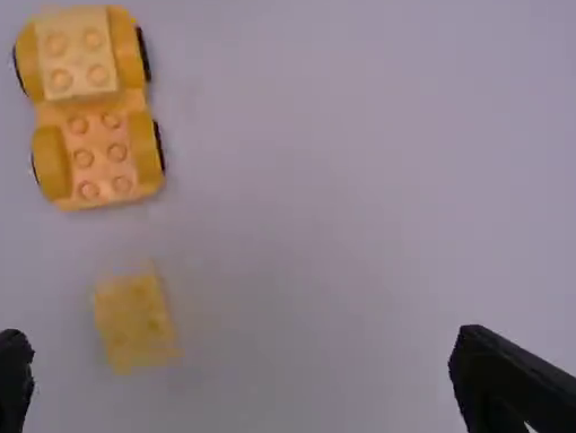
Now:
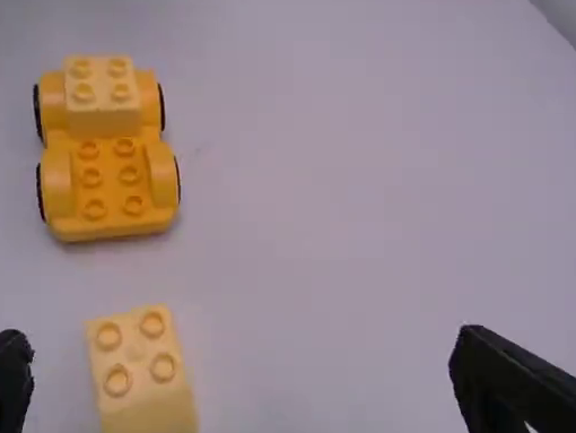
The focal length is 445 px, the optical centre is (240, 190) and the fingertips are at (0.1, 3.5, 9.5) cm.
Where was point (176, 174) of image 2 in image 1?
[157, 149]
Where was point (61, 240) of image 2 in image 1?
[64, 208]
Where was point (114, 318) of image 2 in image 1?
[112, 292]
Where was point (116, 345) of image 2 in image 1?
[115, 313]
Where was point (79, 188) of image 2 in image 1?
[72, 168]
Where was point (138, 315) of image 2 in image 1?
[131, 288]
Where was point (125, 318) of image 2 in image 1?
[121, 292]
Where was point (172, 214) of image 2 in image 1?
[158, 188]
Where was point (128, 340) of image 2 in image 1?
[124, 310]
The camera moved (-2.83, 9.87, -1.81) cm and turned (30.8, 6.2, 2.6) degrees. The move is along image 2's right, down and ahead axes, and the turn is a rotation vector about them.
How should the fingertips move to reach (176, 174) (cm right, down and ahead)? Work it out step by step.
Same point in image 1: (157, 149)
Lens distortion: small
Corrected for the turn = (157, 149) rotated by (-30.8, -6.2, -2.6) degrees = (97, 411)
Parallax in y = 411 − 174 = 237 px
Pixels from centre = 411 − 190 = 221 px
Depth = (focal length × move down − pixels from centre × move ahead) ÷ parallax = (445 × 9.87 − 221 × (-1.81)) ÷ 237 = (4392.15 − (-400.01)) ÷ 237 = 4792.16 ÷ 237 = 20.2 cm
Right of the camera = (x − centre x) × depth ÷ focal length = (176 − 240) × 20.2 ÷ 445 = -2.9 cm
Down from the camera = (y − centre y) × depth ÷ focal length = (174 − 190) × 20.2 ÷ 445 = -0.7 cm
Offset = (right, down, depth) − fingertips = (-2.9, -0.7, 20.2) − (0.1, 3.5, 9.5) = (-3.0, -4.2, 10.7) cm
Would the fingertips close on that exact spot? no
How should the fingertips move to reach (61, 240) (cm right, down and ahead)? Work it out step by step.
Same point in image 1: (64, 208)
Lens distortion: small
Corrected for the turn = (64, 208) rotated by (-30.8, -6.2, -2.6) degrees = (-32, 503)
Parallax in y = 503 − 240 = 263 px
Pixels from centre = 503 − 190 = 313 px
Depth = (focal length × move down − pixels from centre × move ahead) ÷ parallax = (445 × 9.87 − 313 × (-1.81)) ÷ 263 = (4392.15 − (-566.53)) ÷ 263 = 4958.68 ÷ 263 = 18.9 cm
Right of the camera = (x − centre x) × depth ÷ focal length = (61 − 240) × 18.9 ÷ 445 = -7.6 cm
Down from the camera = (y − centre y) × depth ÷ focal length = (240 − 190) × 18.9 ÷ 445 = 2.1 cm
Offset = (right, down, depth) − fingertips = (-7.6, 2.1, 18.9) − (0.1, 3.5, 9.5) = (-7.7, -1.4, 9.4) cm
Would the fingertips close on that exact spot? no
